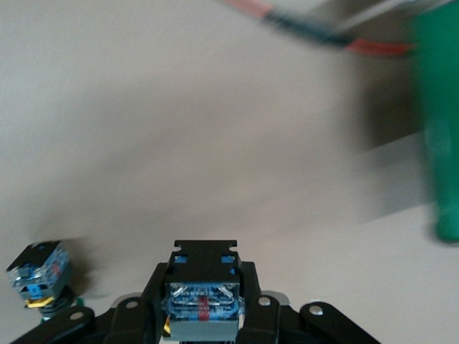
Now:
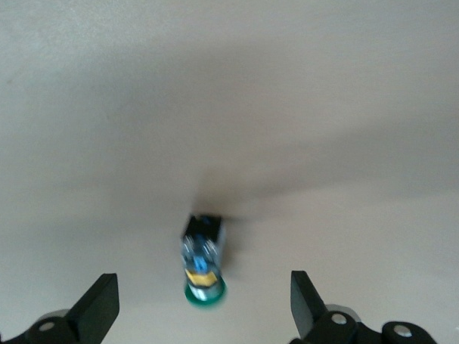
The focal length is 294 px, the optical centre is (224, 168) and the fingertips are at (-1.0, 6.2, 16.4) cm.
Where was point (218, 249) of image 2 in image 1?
[50, 273]
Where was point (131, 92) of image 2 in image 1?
out of view
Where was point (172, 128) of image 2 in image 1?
out of view
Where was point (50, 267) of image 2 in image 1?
out of view
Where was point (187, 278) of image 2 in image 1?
[29, 308]
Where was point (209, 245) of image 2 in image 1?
[38, 271]
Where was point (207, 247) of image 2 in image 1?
[36, 273]
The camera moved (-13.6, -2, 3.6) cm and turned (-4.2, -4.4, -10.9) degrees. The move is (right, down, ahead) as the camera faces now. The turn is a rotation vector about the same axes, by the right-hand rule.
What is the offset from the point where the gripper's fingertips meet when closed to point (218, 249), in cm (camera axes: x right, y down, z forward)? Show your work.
In image 1: (50, 273)
Lens distortion: small
Without the rotation = (50, 273) rotated by (4.2, 4.4, 10.9) degrees = (69, 215)
Parallax in x = 69 - 218 = -149 px
Pixels from centre = 69 - 224 = -155 px
Depth = (focal length × move right - pixels from centre × move ahead) / parallax = (294 × (-13.6) - (-155) × 3.6) / (-149) = (-3998.4 - (-558)) / (-149) = -3440.4 / (-149) = 23.1 cm
Right of the camera = (x - centre x) × depth / focal length = (218 - 224) × 23.1 / 294 = -0.5 cm
Down from the camera = (y - centre y) × depth / focal length = (249 - 168) × 23.1 / 294 = 6.4 cm
Offset = (right, down, depth) - fingertips = (-0.5, 6.4, 23.1) - (-1.0, 6.2, 16.4) = (0.5, 0.2, 6.7) cm
Between the fingers? no
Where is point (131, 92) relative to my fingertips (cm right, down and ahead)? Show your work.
In image 1: out of view, so can't triangulate
Depth ≈ 20.0 cm
Right of the camera = (x - centre x) × depth / focal length = (131 - 224) × 20.0 / 294 = -6.3 cm
Down from the camera = (y - centre y) × depth / focal length = (92 - 168) × 20.0 / 294 = -5.2 cm
Offset = (right, down, depth) - fingertips = (-6.3, -5.2, 20.0) - (-1.0, 6.2, 16.4) = (-5.3, -11.4, 3.6) cm
Between the fingers? no
